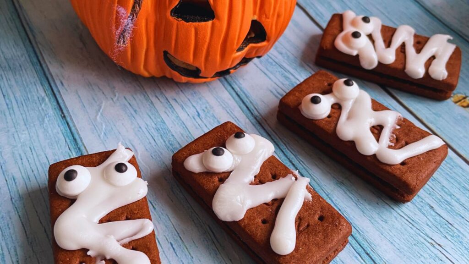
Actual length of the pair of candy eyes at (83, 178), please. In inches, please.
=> 1 in
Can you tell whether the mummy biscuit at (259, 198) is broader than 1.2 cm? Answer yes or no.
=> Yes
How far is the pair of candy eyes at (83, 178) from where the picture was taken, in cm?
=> 22 cm
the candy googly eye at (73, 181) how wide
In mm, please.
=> 12 mm
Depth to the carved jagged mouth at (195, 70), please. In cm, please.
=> 26 cm
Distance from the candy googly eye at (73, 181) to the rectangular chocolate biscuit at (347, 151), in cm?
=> 10 cm
